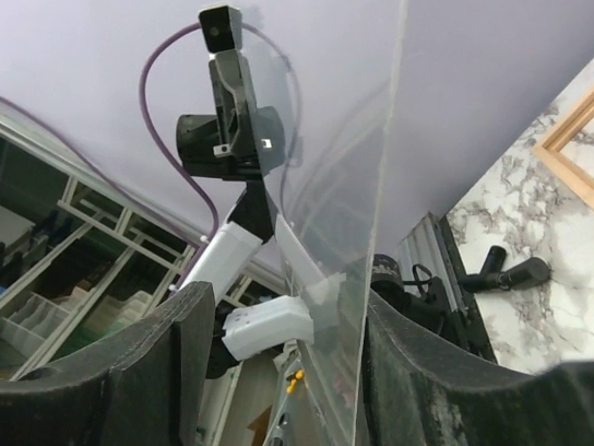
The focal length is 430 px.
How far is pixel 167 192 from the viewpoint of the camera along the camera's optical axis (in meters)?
0.85

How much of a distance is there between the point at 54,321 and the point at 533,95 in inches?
94.03

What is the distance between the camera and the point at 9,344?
2.15m

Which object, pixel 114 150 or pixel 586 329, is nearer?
pixel 586 329

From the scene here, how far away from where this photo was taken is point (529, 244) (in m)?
0.52

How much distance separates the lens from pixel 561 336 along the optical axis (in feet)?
1.34

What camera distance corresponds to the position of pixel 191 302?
0.390ft

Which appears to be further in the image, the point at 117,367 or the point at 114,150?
the point at 114,150

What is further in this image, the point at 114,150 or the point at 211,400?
the point at 211,400

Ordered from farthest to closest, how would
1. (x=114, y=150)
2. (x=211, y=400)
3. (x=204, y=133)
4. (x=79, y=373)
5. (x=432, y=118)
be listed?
(x=211, y=400) → (x=114, y=150) → (x=432, y=118) → (x=204, y=133) → (x=79, y=373)

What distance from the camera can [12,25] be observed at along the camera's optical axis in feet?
2.40

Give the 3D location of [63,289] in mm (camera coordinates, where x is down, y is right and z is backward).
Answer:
(380, -1342, -2435)

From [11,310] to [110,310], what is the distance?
20.54 inches

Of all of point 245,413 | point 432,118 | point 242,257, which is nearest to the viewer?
point 242,257

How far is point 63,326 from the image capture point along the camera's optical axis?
2.18 meters

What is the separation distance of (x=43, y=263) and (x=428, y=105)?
2.40 metres

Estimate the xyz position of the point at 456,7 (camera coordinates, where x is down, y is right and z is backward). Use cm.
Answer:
(-32.8, 24.3, -65.4)

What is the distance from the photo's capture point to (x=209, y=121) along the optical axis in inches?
18.58

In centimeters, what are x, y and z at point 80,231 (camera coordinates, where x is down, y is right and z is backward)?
(5.3, -138.9, -272.5)

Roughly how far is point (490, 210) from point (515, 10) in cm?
30.3

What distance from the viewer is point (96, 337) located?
7.816 feet

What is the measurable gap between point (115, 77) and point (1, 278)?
2.17m

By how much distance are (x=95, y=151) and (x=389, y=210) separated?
58.0cm
